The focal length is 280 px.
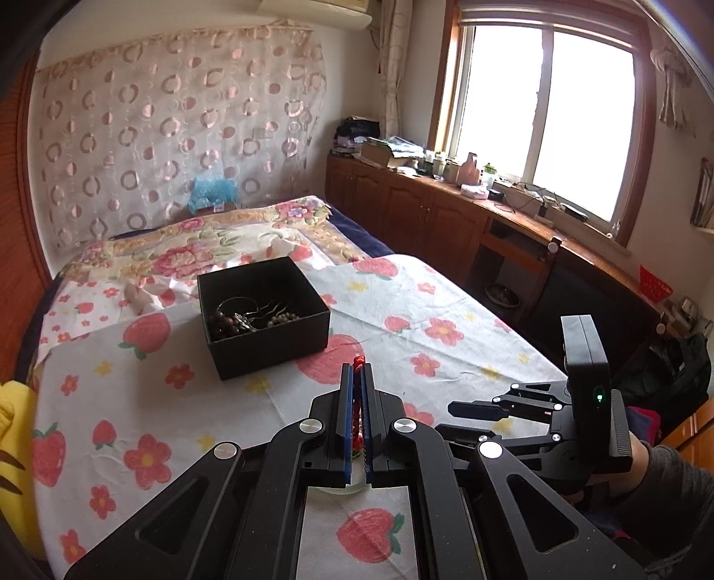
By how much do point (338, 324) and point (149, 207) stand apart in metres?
1.956

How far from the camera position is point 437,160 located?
1651 millimetres

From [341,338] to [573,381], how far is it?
25.5 centimetres

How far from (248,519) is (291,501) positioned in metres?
0.011

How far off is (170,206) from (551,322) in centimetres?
227.5

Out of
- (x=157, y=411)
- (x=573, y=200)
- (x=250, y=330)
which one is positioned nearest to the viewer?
(x=157, y=411)

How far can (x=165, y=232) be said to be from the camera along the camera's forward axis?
42.02 inches

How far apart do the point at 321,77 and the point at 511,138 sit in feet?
4.869

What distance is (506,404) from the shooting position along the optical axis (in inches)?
8.62

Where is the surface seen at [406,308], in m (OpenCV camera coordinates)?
(0.072, 0.007, 0.393)

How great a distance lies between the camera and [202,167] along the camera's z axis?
1580 mm

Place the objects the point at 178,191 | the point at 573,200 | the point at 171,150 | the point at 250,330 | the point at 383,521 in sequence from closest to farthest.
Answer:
the point at 383,521 → the point at 250,330 → the point at 573,200 → the point at 171,150 → the point at 178,191

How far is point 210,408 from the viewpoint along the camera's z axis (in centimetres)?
22.5

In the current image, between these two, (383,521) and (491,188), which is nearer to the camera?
(383,521)

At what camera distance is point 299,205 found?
1395 millimetres

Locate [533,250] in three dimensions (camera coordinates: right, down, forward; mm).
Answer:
(848, -257, 1104)

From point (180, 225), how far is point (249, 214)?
0.367 metres

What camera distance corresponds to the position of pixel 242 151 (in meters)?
1.680

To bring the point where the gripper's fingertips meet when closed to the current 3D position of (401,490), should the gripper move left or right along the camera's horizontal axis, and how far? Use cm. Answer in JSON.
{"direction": "right", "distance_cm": 3.8}

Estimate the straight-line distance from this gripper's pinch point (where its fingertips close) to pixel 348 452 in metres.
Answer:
0.059

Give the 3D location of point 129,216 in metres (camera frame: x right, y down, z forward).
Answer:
(-1.615, -0.617, 1.375)

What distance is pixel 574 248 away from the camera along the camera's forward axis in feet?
3.283

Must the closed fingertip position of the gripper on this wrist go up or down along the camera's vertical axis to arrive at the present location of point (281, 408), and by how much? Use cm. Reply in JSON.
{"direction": "down", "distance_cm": 6.5}

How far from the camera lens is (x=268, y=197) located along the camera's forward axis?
6.501ft

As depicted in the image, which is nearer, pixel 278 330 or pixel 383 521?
pixel 383 521

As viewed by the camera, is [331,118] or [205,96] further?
[331,118]

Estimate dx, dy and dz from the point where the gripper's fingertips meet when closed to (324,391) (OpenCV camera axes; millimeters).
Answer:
(-33, 54, 134)
